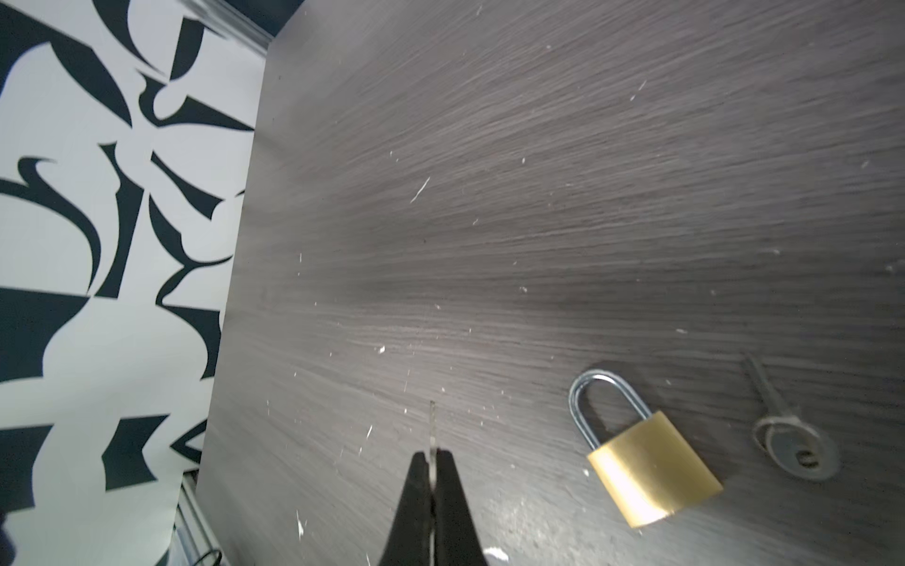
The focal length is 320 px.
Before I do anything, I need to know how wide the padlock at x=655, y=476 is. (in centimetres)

3.4 centimetres.

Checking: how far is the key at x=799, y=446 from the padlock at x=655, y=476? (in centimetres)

4.2 centimetres.

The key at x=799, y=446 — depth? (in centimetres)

10.1 centimetres.

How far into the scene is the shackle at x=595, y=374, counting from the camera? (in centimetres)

13.9 centimetres.

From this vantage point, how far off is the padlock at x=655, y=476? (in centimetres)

11.6 centimetres.

